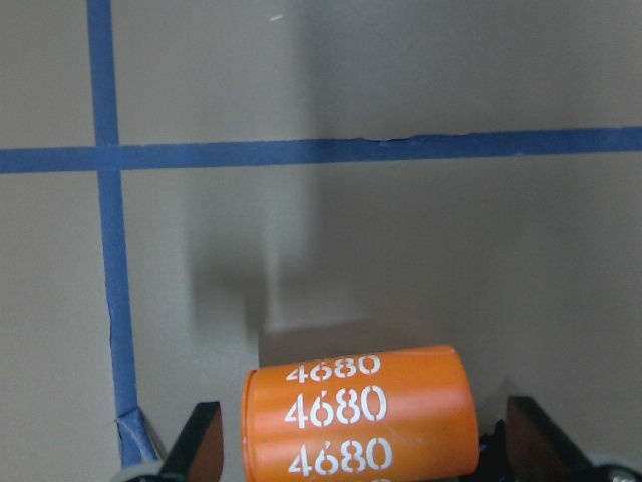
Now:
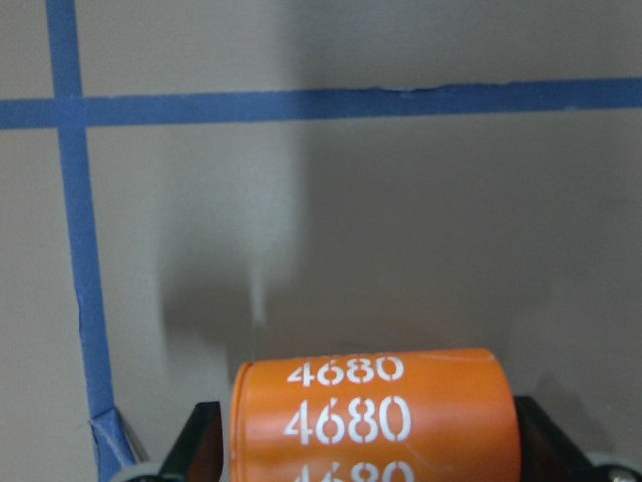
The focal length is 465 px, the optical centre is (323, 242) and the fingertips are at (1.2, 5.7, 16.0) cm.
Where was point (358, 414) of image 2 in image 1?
[344, 401]
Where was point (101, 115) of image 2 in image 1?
[134, 160]
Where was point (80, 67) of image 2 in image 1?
[118, 121]
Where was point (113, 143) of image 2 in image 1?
[144, 182]
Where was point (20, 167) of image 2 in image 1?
[65, 202]
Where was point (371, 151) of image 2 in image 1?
[356, 188]
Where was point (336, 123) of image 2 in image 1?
[327, 166]
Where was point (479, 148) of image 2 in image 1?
[444, 186]
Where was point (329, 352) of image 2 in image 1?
[321, 357]
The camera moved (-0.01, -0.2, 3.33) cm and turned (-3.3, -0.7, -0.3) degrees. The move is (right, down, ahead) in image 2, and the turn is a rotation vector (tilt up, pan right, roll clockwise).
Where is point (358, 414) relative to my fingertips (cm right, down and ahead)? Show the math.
In image 1: (344, 401)
Lens distortion: small
Corrected for the turn = (344, 401) rotated by (3.3, 0.7, 0.3) degrees = (349, 372)
Parallax in y = 372 - 414 = -42 px
Pixels from centre = 372 - 242 = 130 px
Depth = (focal length * move down - pixels from centre * move ahead) / parallax = (465 * (-0.2) - 130 * 3.33) / (-42) = (-93 - 432.9) / (-42) = -525.9 / (-42) = 12.5 cm
Right of the camera = (x - centre x) * depth / focal length = (358 - 323) * 12.5 / 465 = 0.9 cm
Down from the camera = (y - centre y) * depth / focal length = (414 - 242) * 12.5 / 465 = 4.6 cm
From the fingertips = (right, down, depth) - fingertips = (0.9, 4.6, 12.5) - (1.2, 5.7, 16.0) = (-0.3, -1.1, -3.5) cm
Between the fingers? maybe
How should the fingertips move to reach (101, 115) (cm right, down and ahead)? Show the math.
In image 1: (134, 160)
Lens distortion: small
Corrected for the turn = (134, 160) rotated by (3.3, 0.7, 0.3) degrees = (139, 132)
Parallax in x = 139 - 101 = 38 px
Pixels from centre = 139 - 323 = -184 px
Depth = (focal length * move right - pixels from centre * move ahead) / parallax = (465 * (-0.01) - (-184) * 3.33) / 38 = (-4.65 - (-612.72)) / 38 = 608.07 / 38 = 16.0 cm
Right of the camera = (x - centre x) * depth / focal length = (101 - 323) * 16.0 / 465 = -7.6 cm
Down from the camera = (y - centre y) * depth / focal length = (115 - 242) * 16.0 / 465 = -4.4 cm
From the fingertips = (right, down, depth) - fingertips = (-7.6, -4.4, 16.0) - (1.2, 5.7, 16.0) = (-8.8, -10.1, 0.0) cm
Between the fingers? no
